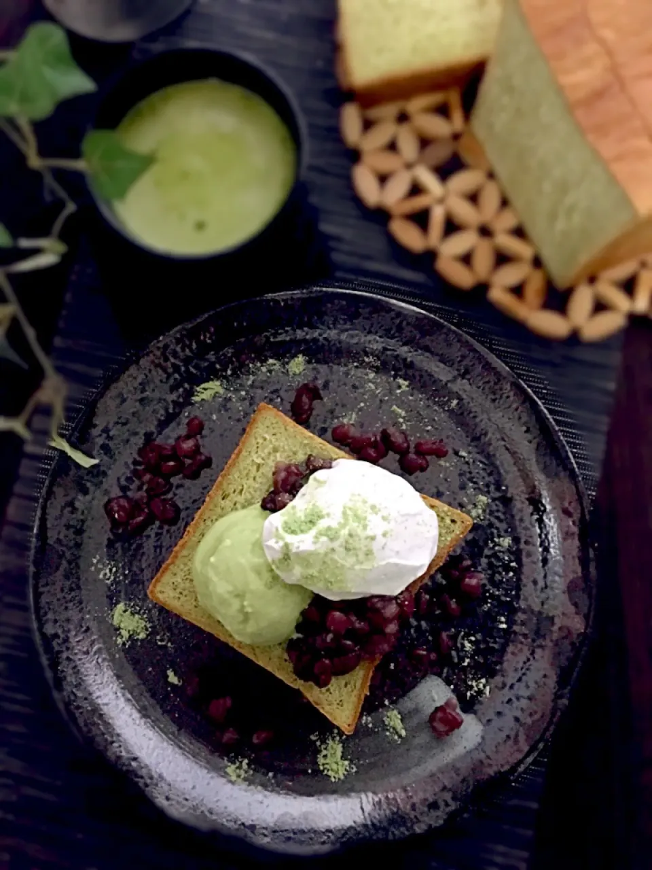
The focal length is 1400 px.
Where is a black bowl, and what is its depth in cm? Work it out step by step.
Position in the image: (222, 270)
Endpoints: (190, 317), (214, 51)
Apparent span = sqrt((214 - 190)**2 + (317 - 51)**2) = 267 px
Physical span ~ 11.4 cm
Distance = focal length * physical span / apparent span = 1400 * 11.4 / 267 = 59.8 cm
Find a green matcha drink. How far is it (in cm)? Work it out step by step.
Position in the image: (205, 168)
Endpoints: (151, 246), (254, 93)
Apparent span = sqrt((254 - 151)**2 + (246 - 93)**2) = 184 px
Physical span ~ 7.7 cm
Distance = focal length * physical span / apparent span = 1400 * 7.7 / 184 = 58.6 cm
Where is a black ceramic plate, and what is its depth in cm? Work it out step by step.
Position in the image: (489, 639)
Endpoints: (123, 770), (511, 374)
Apparent span = sqrt((511 - 123)**2 + (770 - 374)**2) = 554 px
Physical span ~ 23.2 cm
Distance = focal length * physical span / apparent span = 1400 * 23.2 / 554 = 58.6 cm
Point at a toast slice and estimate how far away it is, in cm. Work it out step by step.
Position in the image: (247, 493)
Endpoints: (252, 416), (346, 733)
Apparent span = sqrt((346 - 252)**2 + (733 - 416)**2) = 331 px
Physical span ~ 13.5 cm
Distance = focal length * physical span / apparent span = 1400 * 13.5 / 331 = 57.1 cm
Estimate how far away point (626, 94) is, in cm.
56.2
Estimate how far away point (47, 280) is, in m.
0.629
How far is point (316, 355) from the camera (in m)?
0.600
